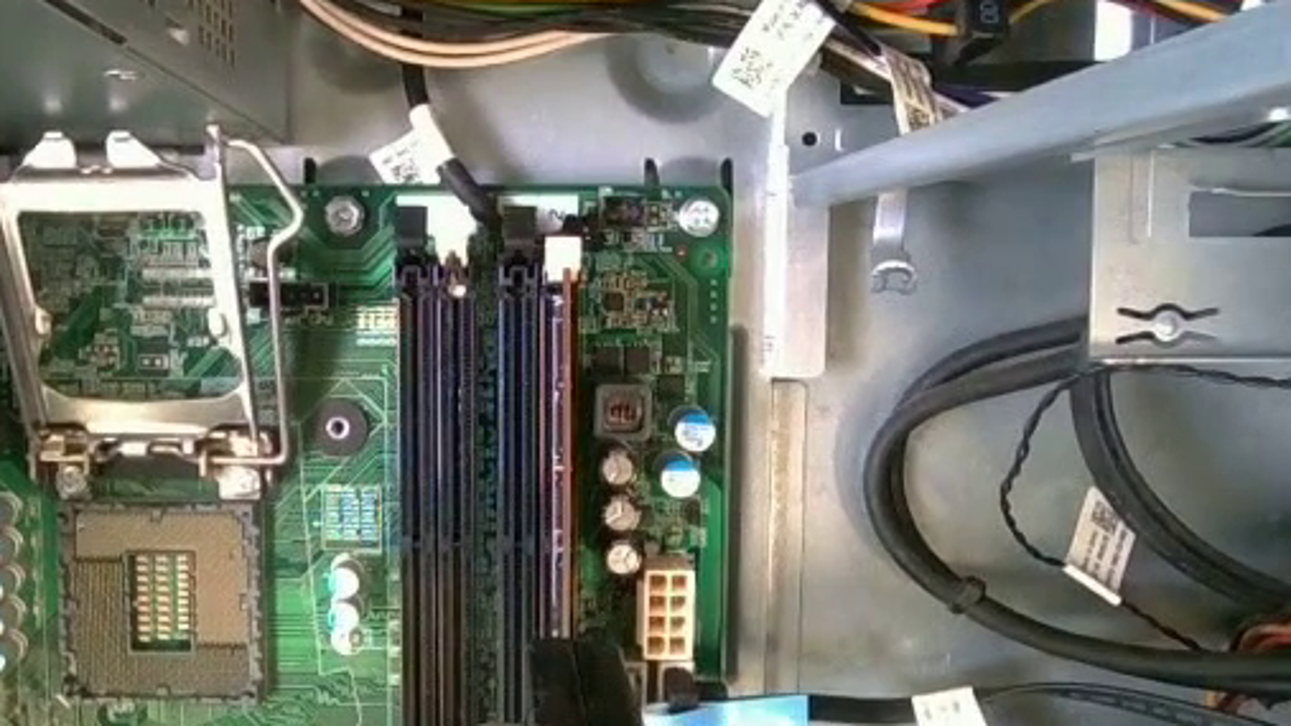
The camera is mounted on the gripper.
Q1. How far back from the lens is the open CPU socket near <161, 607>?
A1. 21.2cm.

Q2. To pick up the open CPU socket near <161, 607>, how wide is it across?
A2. 4.0cm.

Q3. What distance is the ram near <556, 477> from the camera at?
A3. 19.8cm.

